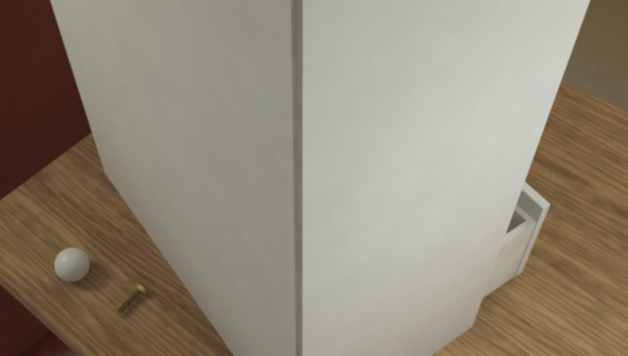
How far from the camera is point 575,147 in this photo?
3.821 feet

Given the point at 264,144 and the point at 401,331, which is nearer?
the point at 264,144

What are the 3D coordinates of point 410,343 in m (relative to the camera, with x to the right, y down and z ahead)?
(0.107, 0.184, 0.873)

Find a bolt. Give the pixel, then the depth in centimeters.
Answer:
[131, 299], 98.7 centimeters

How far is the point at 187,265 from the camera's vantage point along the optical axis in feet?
3.06

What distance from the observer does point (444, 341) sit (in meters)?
0.95

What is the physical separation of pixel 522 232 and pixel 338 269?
36.2 centimetres

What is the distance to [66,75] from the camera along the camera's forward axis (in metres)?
1.33

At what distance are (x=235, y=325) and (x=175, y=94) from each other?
323mm

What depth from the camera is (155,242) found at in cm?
104.7

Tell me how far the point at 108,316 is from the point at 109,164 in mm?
207

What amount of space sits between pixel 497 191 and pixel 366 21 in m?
0.34

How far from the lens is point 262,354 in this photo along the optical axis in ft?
2.68

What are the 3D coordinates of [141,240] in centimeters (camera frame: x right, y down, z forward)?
(-23.2, 8.4, 105.4)

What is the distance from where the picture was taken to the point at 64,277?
3.244 ft

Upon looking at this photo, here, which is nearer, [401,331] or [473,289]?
[401,331]

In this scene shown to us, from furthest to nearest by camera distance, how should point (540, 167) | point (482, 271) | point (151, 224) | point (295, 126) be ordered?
1. point (540, 167)
2. point (151, 224)
3. point (482, 271)
4. point (295, 126)

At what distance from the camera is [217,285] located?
847 mm
